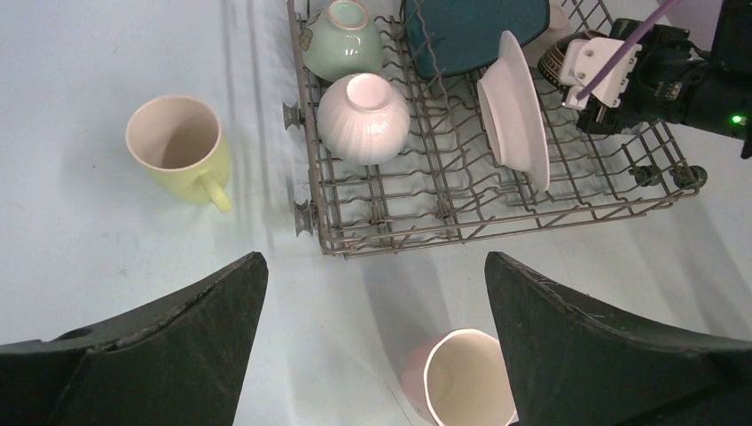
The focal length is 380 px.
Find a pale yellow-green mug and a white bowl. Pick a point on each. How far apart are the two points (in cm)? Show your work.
Pale yellow-green mug: at (176, 142), depth ≈ 39.4 cm
White bowl: at (364, 113), depth ≈ 42.5 cm
Gap across the image ≈ 19.8 cm
Depth gap = 42.5 - 39.4 = 3.1 cm
Distance = sqrt(gap across the image^2 + depth gap^2) = sqrt(19.8^2 + 3.1^2) = 20.0 cm
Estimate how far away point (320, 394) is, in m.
0.380
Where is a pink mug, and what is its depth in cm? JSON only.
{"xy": [455, 379], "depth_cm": 38.4}
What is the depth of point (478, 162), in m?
0.515
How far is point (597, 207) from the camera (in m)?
0.482
